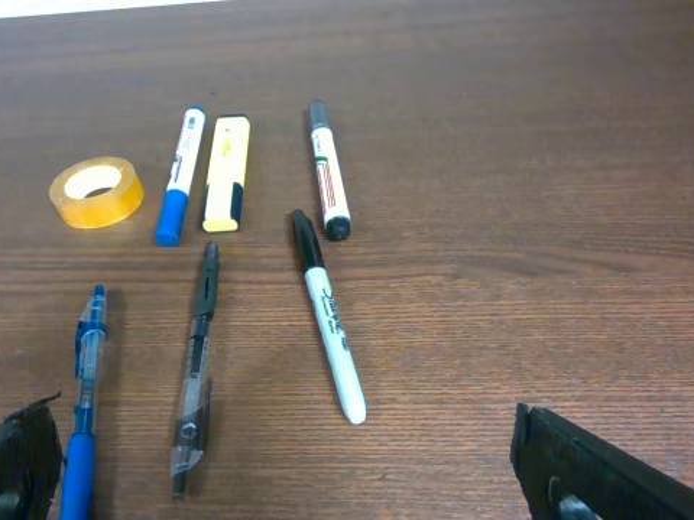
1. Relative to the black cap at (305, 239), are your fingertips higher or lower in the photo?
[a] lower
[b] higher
a
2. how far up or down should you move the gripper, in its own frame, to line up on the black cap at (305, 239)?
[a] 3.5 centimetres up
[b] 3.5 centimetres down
b
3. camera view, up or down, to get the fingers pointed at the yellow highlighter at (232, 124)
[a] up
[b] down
a
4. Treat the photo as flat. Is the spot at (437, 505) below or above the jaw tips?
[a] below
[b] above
a
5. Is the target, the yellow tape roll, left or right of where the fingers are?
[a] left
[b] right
a
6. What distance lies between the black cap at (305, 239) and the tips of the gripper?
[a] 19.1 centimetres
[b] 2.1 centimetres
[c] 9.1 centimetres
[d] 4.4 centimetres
a
